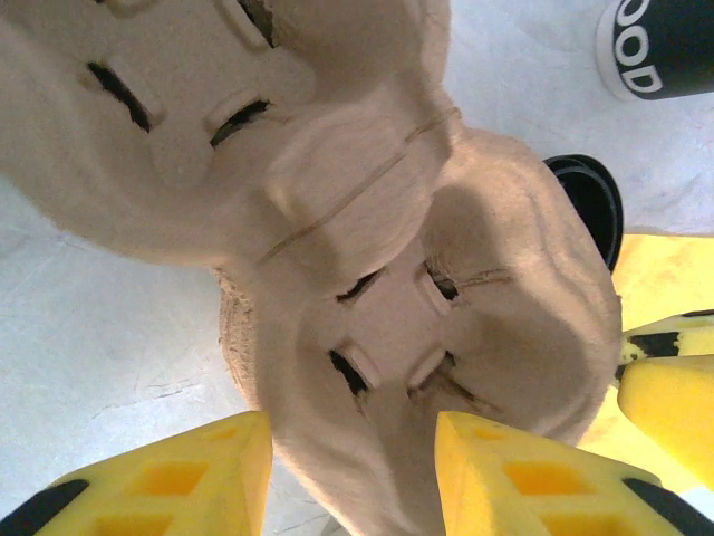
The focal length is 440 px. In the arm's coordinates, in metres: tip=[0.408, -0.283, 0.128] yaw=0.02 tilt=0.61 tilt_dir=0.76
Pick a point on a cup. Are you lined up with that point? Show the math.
Cup: at (653, 44)
Spot straight below the gripper: (323, 410)
Offset right in the picture: about 0.209 m
Offset up in the picture: about 0.145 m
Picture right, in the arm's axes = (cos(yaw), sin(yaw)) = (cos(0.02), sin(0.02)) = (1.000, 0.020)
Picture up, in the arm's axes = (-sin(yaw), cos(yaw)) = (-0.020, 1.000)
Move = offset right * picture right + offset up * picture up = 0.209 * (1.000, 0.020) + 0.145 * (-0.020, 1.000) = (0.206, 0.149) m
New position = tip + move = (0.408, -0.283) + (0.206, 0.149) = (0.614, -0.134) m
Distance to move = sqrt(0.206^2 + 0.149^2) = 0.254 m
Lined up (within 0.02 m)? 0.254 >= 0.02, so no
